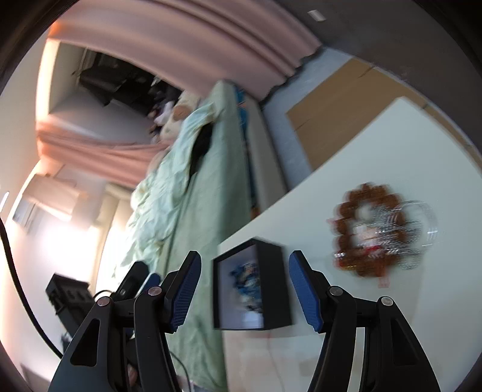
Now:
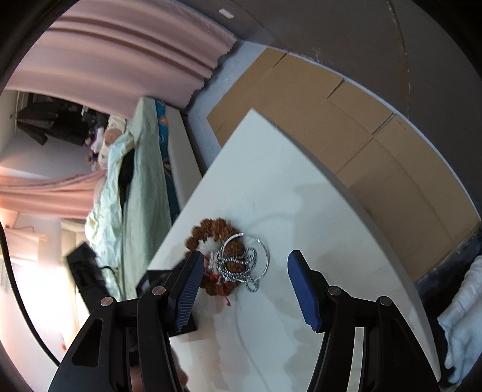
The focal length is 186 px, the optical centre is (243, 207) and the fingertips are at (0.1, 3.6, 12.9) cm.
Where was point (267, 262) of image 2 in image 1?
[433, 235]
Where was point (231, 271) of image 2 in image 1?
[397, 242]
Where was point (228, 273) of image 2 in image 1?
[392, 245]
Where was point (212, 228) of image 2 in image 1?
[372, 194]
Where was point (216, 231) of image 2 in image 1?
[379, 198]
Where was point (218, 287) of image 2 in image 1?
[375, 261]
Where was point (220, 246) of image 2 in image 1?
[381, 215]
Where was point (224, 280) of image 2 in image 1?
[386, 252]
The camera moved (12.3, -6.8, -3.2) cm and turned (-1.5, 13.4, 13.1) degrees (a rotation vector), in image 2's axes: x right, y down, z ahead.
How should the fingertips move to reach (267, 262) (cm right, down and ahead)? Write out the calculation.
In image 1: (433, 235)
Lens distortion: too large to triangulate
Depth ≈ 17.4 cm
Right of the camera ≈ 2.3 cm
Down from the camera ≈ 5.3 cm
From the fingertips = (right, down, depth) − fingertips = (2.3, 5.3, 17.4) − (0.1, 3.6, 12.9) = (2.2, 1.7, 4.5) cm
Is that point where the fingertips would close? no
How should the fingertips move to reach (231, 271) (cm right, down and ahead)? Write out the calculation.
In image 1: (397, 242)
Lens distortion: too large to triangulate
Depth ≈ 18.4 cm
Right of the camera ≈ -1.2 cm
Down from the camera ≈ 6.6 cm
From the fingertips = (right, down, depth) − fingertips = (-1.2, 6.6, 18.4) − (0.1, 3.6, 12.9) = (-1.3, 3.0, 5.5) cm
Is that point where the fingertips would close? no
